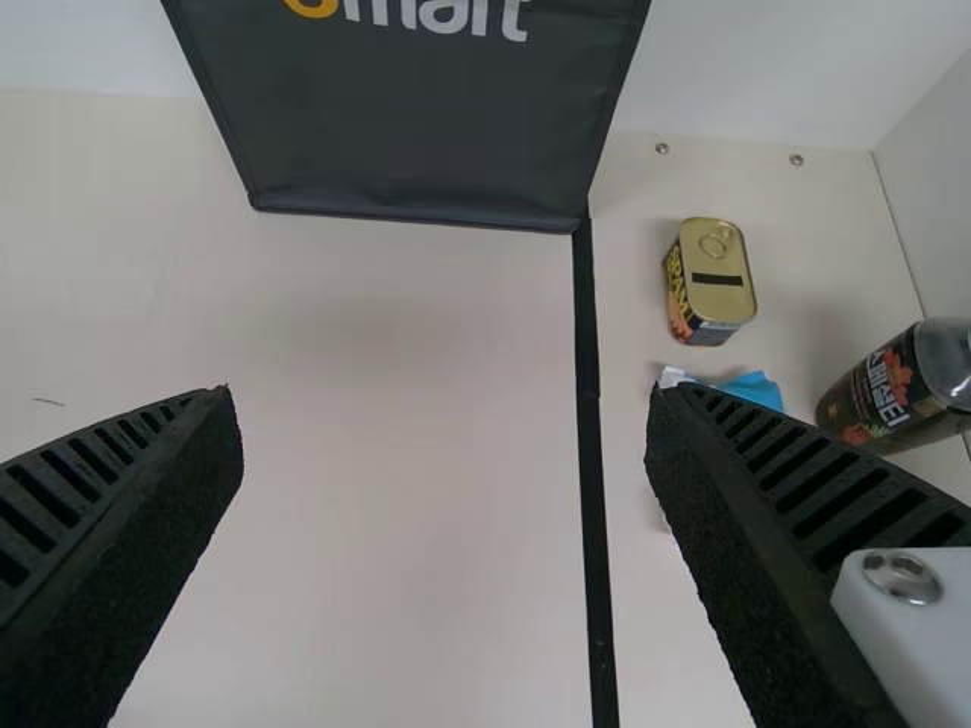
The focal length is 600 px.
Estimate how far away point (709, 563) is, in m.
0.086
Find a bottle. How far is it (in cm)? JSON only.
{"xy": [905, 398], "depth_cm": 38.8}
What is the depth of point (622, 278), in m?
0.523
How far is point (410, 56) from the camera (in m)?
0.390
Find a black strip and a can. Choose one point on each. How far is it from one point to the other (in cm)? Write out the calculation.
Black strip: at (584, 304), depth ≈ 50.9 cm
Can: at (706, 264), depth ≈ 48.2 cm
Difference across the image ≈ 9.9 cm
Depth difference = 50.9 - 48.2 = 2.7 cm
Distance = sqrt(difference across the image^2 + depth difference^2) = sqrt(9.9^2 + 2.7^2) = 10.3 cm
